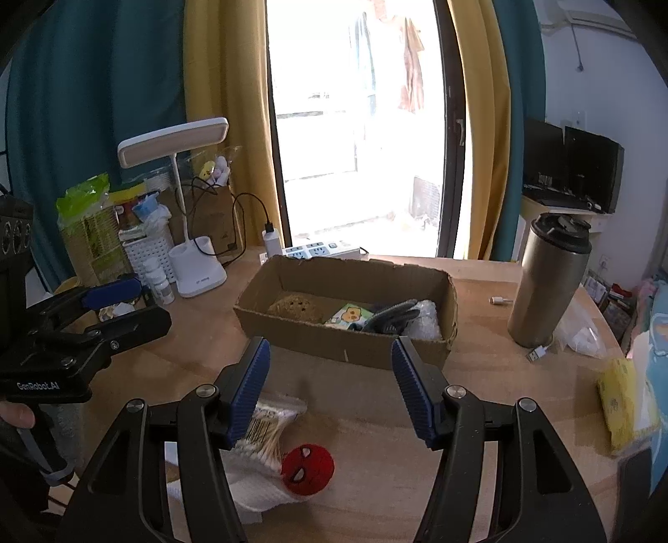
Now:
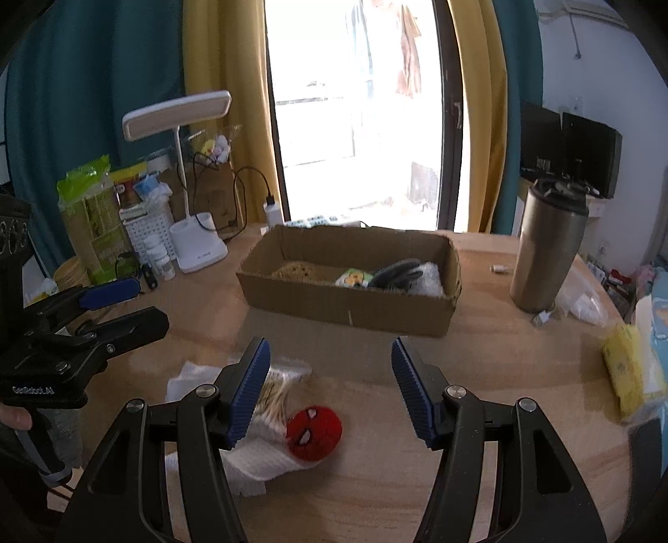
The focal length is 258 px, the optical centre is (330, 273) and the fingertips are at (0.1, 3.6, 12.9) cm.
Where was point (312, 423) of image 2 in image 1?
[305, 462]
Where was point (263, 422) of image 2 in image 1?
[259, 460]
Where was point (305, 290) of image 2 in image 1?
[301, 329]
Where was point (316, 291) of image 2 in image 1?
[312, 331]
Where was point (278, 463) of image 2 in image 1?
[273, 497]
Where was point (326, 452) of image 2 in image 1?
[318, 488]
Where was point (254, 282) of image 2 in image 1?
[251, 317]
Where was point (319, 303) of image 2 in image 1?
[315, 341]
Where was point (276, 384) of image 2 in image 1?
[272, 422]
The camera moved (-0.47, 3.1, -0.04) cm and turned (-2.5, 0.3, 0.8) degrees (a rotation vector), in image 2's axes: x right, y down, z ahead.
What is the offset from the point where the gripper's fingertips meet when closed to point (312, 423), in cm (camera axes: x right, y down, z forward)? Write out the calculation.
Match in image 1: (305, 462)
Lens distortion: too large to triangulate
Depth ≈ 17.8 cm
Right of the camera ≈ -1.4 cm
Down from the camera ≈ 11.8 cm
Offset = (right, down, depth) − fingertips = (-1.4, 11.8, 17.8) − (0.1, 3.6, 12.9) = (-1.5, 8.2, 4.9) cm
Is that point where the fingertips would close? no
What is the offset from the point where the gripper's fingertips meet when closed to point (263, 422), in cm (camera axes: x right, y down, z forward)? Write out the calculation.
Match in image 1: (259, 460)
Lens distortion: too large to triangulate
Depth ≈ 17.3 cm
Right of the camera ≈ -5.2 cm
Down from the camera ≈ 11.7 cm
Offset = (right, down, depth) − fingertips = (-5.2, 11.7, 17.3) − (0.1, 3.6, 12.9) = (-5.3, 8.1, 4.4) cm
Is that point where the fingertips would close? no
